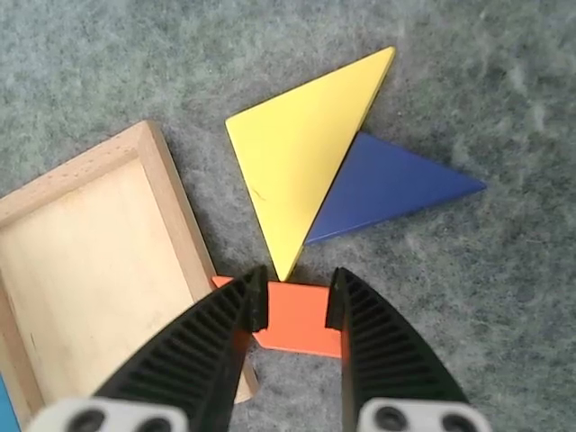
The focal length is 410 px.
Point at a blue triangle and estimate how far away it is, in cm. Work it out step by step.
Location: (384, 182)
Endpoints: (372, 137), (396, 216)
Apparent span = sqrt((396 - 372)**2 + (216 - 137)**2) = 83 px
True span ~ 3.0 cm
Distance = focal length * true span / apparent span = 410 * 3.0 / 83 = 14.8 cm
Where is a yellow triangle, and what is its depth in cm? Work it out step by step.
Location: (292, 139)
Endpoints: (235, 115), (339, 165)
Apparent span = sqrt((339 - 235)**2 + (165 - 115)**2) = 115 px
True span ~ 4.7 cm
Distance = focal length * true span / apparent span = 410 * 4.7 / 115 = 16.8 cm
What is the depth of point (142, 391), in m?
0.08
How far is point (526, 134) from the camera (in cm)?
14.1
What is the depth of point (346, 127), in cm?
15.1
